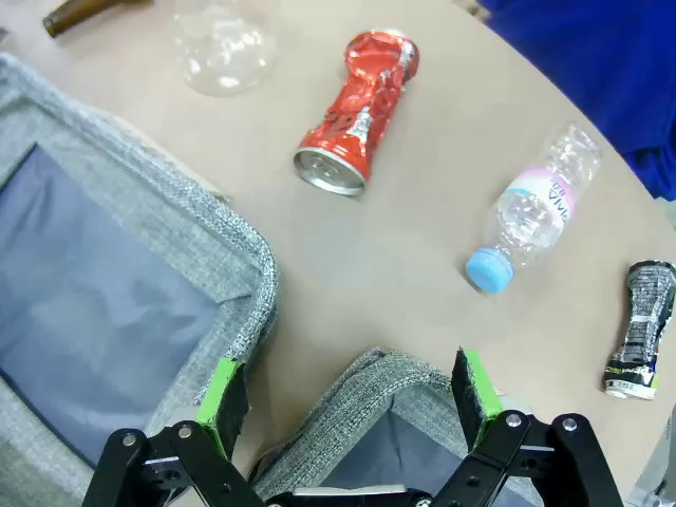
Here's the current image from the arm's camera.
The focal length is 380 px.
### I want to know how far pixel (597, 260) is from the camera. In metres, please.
About 0.306 m.

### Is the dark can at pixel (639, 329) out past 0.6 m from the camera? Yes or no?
No.

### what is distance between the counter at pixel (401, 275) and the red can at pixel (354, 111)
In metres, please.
About 0.119 m.

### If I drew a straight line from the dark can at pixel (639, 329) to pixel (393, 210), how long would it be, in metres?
About 0.252 m.

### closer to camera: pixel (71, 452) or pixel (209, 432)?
Pixel (209, 432).

